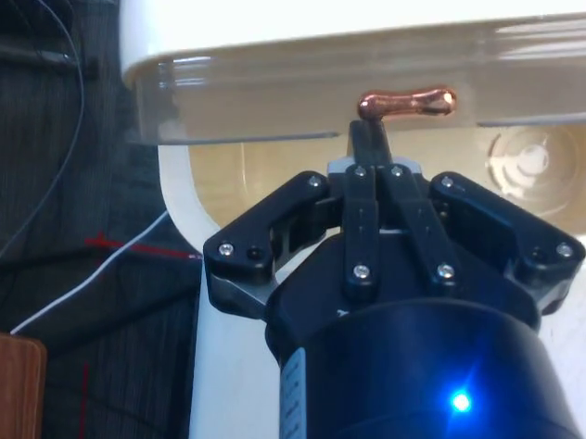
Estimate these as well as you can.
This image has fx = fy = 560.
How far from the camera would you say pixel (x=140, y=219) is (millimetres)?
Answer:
1411
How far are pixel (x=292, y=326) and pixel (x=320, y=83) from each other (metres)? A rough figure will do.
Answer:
0.16
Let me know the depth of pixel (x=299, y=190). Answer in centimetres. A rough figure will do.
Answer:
19
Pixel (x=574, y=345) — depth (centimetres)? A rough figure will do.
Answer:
48
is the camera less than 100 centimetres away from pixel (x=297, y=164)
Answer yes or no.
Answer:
yes
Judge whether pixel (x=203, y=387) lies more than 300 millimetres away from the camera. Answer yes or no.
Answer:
yes
